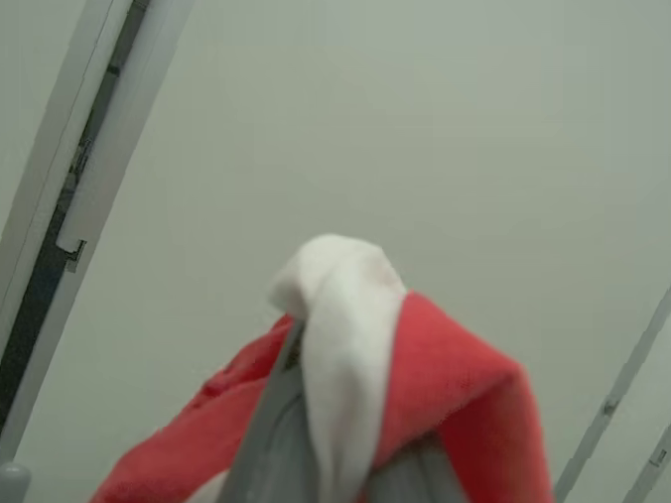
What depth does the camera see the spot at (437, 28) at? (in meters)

The spot at (437, 28) appears at a camera distance of 0.551m.

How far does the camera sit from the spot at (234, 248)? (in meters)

Seen from the camera, the spot at (234, 248) lies at a depth of 0.530m.

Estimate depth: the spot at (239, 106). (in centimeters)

Looking through the camera, the spot at (239, 106) is about 48.7cm away.

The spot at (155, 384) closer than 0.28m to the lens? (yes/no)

No

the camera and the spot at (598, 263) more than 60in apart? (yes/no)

No

